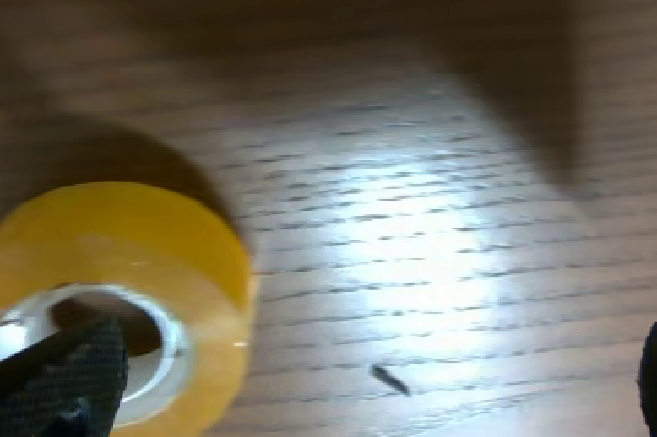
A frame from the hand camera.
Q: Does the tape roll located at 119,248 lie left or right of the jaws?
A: left
